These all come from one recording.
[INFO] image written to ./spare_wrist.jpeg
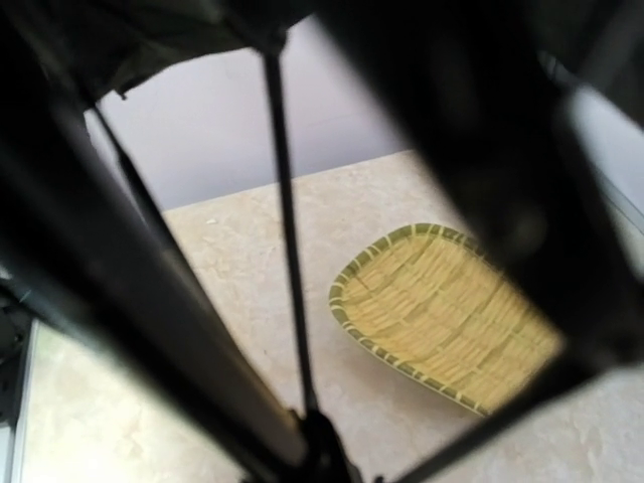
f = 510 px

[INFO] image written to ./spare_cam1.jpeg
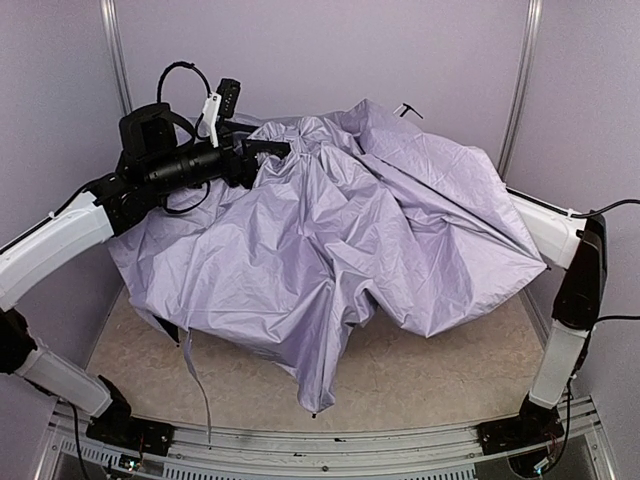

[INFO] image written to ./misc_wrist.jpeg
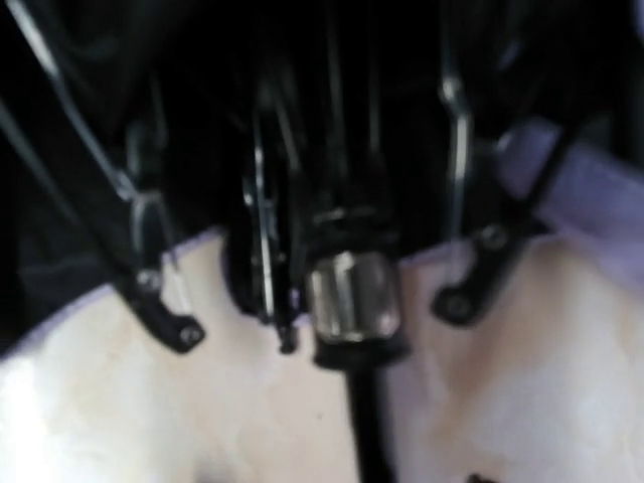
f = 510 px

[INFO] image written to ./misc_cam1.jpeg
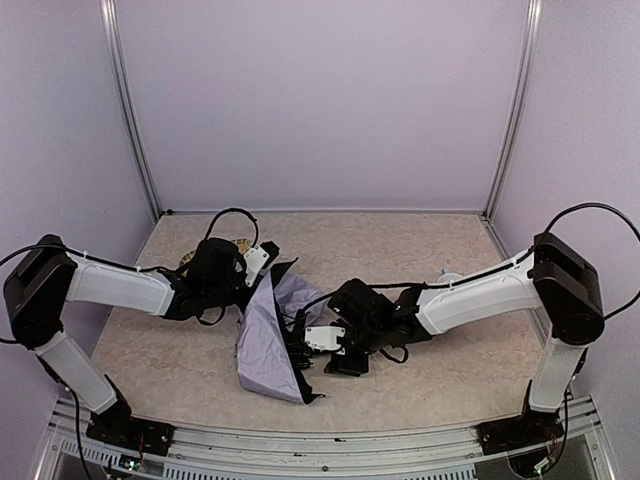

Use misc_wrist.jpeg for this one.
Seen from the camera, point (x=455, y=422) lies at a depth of twelve centimetres.
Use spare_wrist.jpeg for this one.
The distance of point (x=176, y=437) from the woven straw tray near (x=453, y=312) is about twenty-eight centimetres.
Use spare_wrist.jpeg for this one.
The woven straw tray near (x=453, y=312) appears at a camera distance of forty-nine centimetres.
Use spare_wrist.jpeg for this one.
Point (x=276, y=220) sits sixty-three centimetres from the camera.
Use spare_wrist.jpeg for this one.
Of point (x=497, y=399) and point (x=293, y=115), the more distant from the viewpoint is point (x=293, y=115).
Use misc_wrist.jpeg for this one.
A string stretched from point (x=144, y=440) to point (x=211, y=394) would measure two centimetres.
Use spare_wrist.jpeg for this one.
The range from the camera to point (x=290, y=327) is fifty-one centimetres.
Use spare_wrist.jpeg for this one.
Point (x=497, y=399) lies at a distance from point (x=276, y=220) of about thirty-four centimetres.
